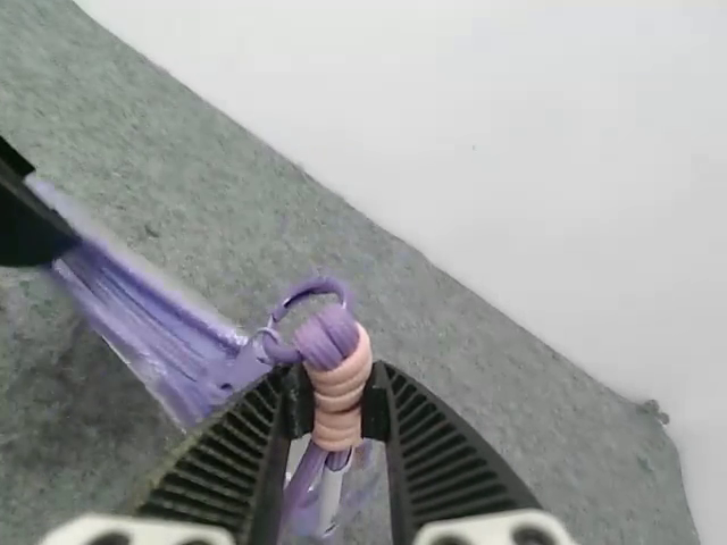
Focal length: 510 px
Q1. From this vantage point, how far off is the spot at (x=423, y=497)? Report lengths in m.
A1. 0.084 metres

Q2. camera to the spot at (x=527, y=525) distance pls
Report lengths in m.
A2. 0.072 metres

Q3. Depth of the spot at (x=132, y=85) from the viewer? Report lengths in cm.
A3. 47.0 centimetres

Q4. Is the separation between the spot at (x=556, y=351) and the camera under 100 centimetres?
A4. yes

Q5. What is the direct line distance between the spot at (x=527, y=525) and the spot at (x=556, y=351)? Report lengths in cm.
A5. 59.5 centimetres

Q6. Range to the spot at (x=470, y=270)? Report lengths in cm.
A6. 58.9 centimetres

